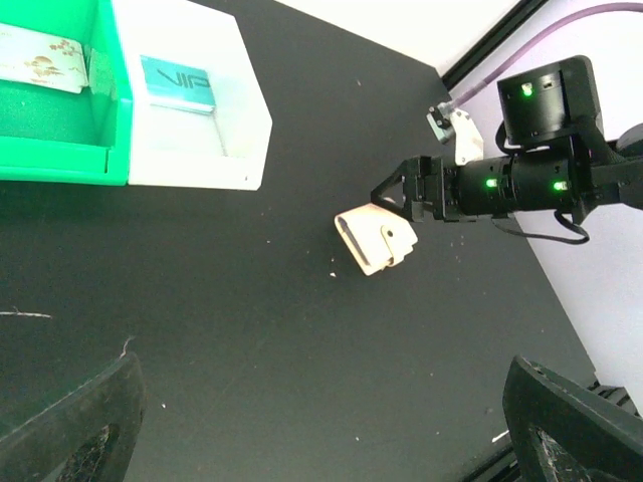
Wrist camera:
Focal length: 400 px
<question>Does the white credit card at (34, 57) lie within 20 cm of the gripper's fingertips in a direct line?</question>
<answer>nope</answer>
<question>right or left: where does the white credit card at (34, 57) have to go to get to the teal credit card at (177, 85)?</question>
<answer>right</answer>
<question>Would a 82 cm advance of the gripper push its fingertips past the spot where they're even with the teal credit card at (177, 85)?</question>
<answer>yep</answer>
